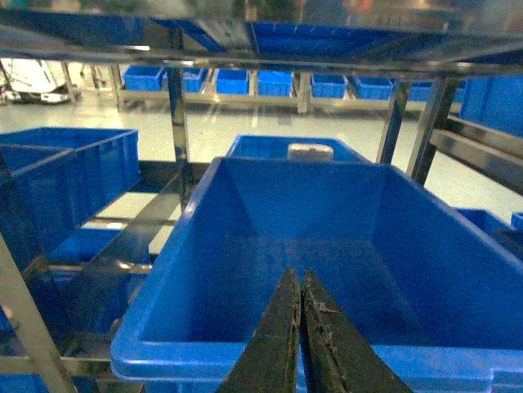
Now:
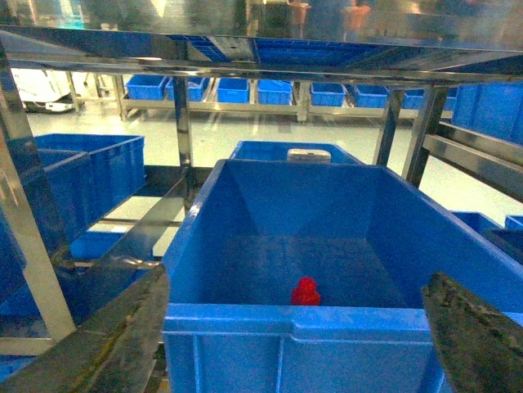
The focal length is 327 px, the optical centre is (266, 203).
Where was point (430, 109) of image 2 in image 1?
[438, 103]
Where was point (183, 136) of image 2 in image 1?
[178, 129]
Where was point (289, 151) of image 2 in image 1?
[290, 147]
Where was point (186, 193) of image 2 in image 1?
[182, 190]
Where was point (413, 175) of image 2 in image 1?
[418, 172]
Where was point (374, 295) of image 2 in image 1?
[381, 306]
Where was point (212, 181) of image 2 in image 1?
[207, 181]
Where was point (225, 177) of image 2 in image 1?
[222, 176]
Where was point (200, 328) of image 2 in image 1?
[186, 374]
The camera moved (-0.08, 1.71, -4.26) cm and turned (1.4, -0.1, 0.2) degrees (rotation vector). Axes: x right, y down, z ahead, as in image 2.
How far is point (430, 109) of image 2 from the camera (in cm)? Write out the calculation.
Match in image 1: (438, 103)
Lens distortion: small
Corrected for the turn = (438, 103) rotated by (-1.4, 0.1, -0.2) degrees = (437, 111)
Shift in x = 437 − 430 = 7 px, too small to triangulate
Estimated depth ≈ 97.3 cm
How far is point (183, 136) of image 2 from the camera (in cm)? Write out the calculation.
Match in image 1: (178, 129)
Lens distortion: small
Corrected for the turn = (178, 129) rotated by (-1.4, 0.1, -0.2) degrees = (179, 138)
Shift in x = 179 − 183 = -4 px, too small to triangulate
Estimated depth ≈ 105.6 cm
